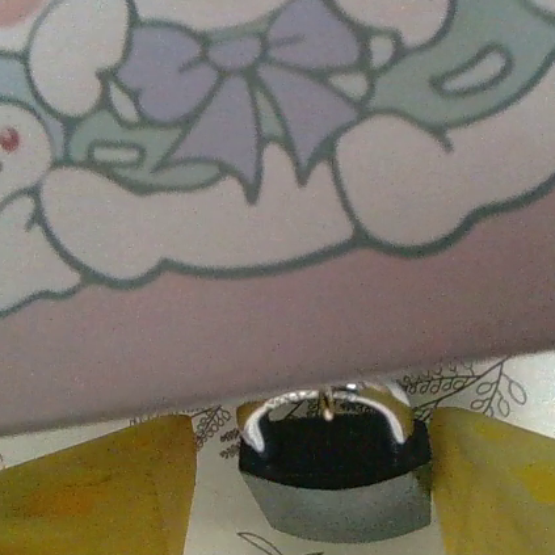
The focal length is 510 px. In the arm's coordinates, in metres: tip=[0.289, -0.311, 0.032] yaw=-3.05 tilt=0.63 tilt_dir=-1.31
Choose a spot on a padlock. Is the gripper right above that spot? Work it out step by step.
Padlock: at (333, 475)
Going straight down, the gripper lands at: (310, 437)
Offset right in the image ≈ 0.005 m
Offset up in the image ≈ -0.003 m
Image right, in the arm's axes = (cos(yaw), sin(yaw)) = (cos(-3.05), sin(-3.05)) = (-0.996, -0.091)
Image up, in the arm's axes = (-sin(yaw), cos(yaw)) = (0.091, -0.996)
Move = offset right × image right + offset up × image up = 0.005 × (-0.996, -0.091) + (-0.003) × (0.091, -0.996) = (-0.005, 0.003) m
Target = tip + move = (0.289, -0.311) + (-0.005, 0.003) = (0.284, -0.308) m
Distance to move = √((-0.005)² + 0.003²) = 0.006 m
Lined up (within 0.02 m)? 0.006 < 0.02, so yes
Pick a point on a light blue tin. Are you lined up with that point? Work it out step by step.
Light blue tin: at (308, 131)
Going straight down, the gripper lands at: (310, 437)
Offset right in the image ≈ 0.007 m
Offset up in the image ≈ 0.036 m
Image right, in the arm's axes = (cos(yaw), sin(yaw)) = (cos(-3.05), sin(-3.05)) = (-0.996, -0.091)
Image up, in the arm's axes = (-sin(yaw), cos(yaw)) = (0.091, -0.996)
Move = offset right × image right + offset up × image up = 0.007 × (-0.996, -0.091) + 0.036 × (0.091, -0.996) = (-0.004, -0.036) m
Target = tip + move = (0.289, -0.311) + (-0.004, -0.036) = (0.285, -0.347) m
Distance to move = √((-0.004)² + (-0.036)²) = 0.036 m
Lined up (within 0.02 m)? 0.036 ≥ 0.02, so no
